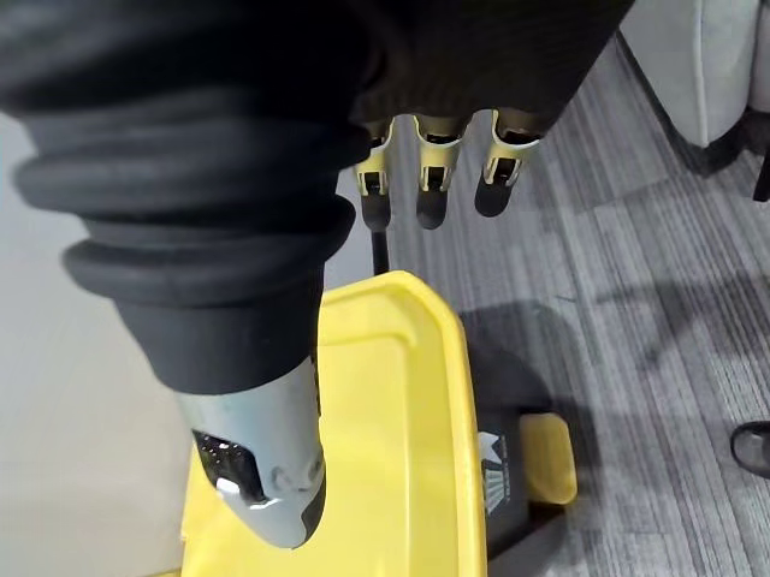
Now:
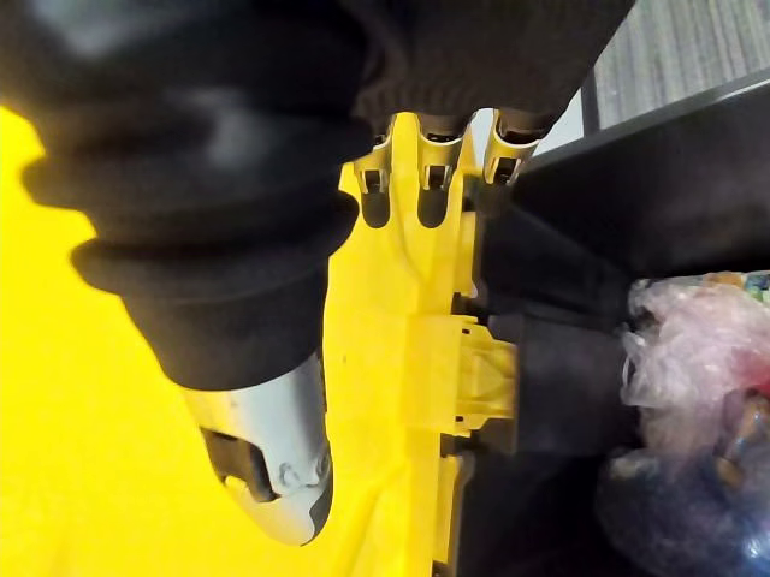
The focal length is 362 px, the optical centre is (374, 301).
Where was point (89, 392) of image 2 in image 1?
out of view
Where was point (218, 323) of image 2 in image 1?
on the gripper
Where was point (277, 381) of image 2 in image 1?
on the gripper
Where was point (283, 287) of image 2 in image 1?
on the gripper
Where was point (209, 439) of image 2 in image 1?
on the gripper
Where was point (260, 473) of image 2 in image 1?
on the gripper
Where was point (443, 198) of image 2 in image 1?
on the gripper
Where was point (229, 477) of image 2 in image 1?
on the gripper
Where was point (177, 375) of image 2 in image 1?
on the gripper
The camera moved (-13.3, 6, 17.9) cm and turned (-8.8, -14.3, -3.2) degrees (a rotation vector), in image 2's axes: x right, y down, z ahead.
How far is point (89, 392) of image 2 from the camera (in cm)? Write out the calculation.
Same point in image 1: out of view, so can't triangulate
Depth by eye ≈ 18.7 cm
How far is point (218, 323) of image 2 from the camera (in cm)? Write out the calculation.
Same point in image 1: it moves with the camera, so can't triangulate
Depth by eye ≈ 5.5 cm
